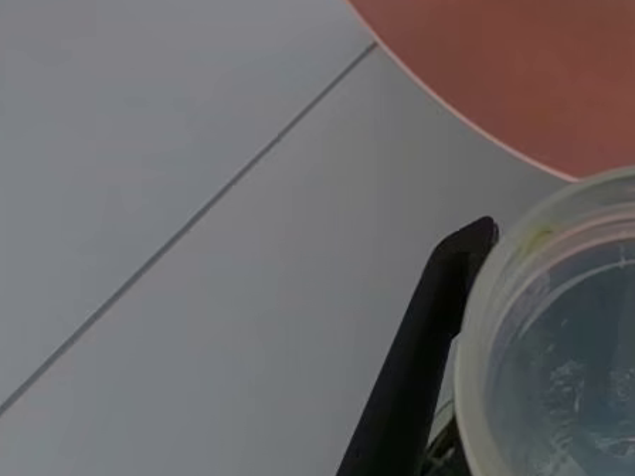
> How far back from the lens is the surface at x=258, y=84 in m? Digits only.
0.398
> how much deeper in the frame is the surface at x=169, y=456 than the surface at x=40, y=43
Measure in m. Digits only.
0.170
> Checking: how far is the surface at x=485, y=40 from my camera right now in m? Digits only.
0.274
